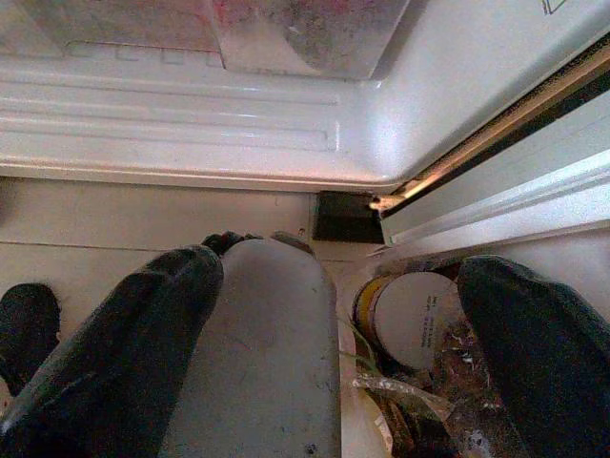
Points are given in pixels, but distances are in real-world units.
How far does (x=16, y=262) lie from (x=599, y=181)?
63.6 cm

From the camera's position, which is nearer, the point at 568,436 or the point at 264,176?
the point at 568,436

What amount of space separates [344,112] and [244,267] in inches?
12.26

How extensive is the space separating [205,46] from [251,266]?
32.0cm

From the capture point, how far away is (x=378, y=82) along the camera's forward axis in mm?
406

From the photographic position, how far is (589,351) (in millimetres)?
64

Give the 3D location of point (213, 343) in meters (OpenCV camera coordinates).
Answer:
(-0.025, 0.032, 0.104)

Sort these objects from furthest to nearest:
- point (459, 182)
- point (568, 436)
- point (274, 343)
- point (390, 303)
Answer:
point (390, 303) → point (459, 182) → point (274, 343) → point (568, 436)

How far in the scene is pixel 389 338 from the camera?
12.47 inches

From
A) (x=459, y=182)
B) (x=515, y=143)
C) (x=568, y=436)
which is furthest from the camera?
(x=459, y=182)

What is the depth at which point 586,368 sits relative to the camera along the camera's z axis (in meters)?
0.064

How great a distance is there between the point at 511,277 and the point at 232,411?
7.1cm

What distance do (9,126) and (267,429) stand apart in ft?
1.450

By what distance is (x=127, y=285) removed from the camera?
0.072m

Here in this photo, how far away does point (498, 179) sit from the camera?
199 millimetres

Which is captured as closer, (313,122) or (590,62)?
(590,62)

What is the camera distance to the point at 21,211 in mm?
520

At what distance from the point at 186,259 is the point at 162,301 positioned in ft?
0.061

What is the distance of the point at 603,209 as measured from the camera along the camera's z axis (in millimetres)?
130

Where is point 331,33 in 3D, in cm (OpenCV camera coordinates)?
(2.3, -16.7, 33.6)

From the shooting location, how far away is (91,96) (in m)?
0.384

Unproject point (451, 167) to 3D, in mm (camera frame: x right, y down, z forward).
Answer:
(101, -40, 267)

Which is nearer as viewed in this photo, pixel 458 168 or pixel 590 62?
pixel 590 62
